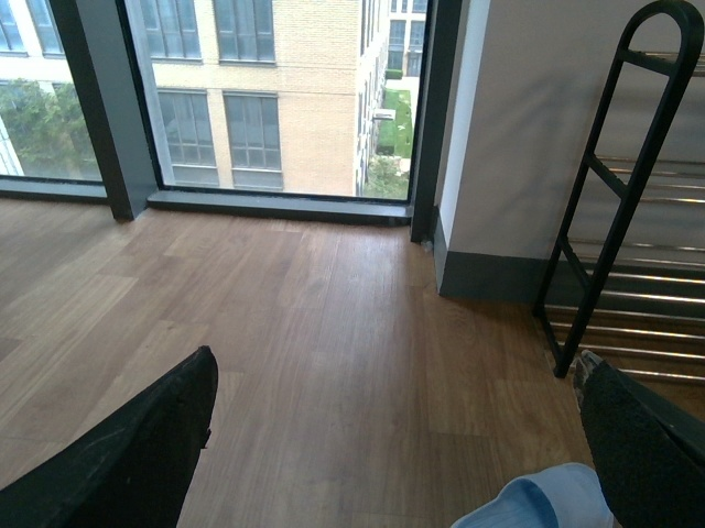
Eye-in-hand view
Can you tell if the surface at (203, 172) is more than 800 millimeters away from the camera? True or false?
true
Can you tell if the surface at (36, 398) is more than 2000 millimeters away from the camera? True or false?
false
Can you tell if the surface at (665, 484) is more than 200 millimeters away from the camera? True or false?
false
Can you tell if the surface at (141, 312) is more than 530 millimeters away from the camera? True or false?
true
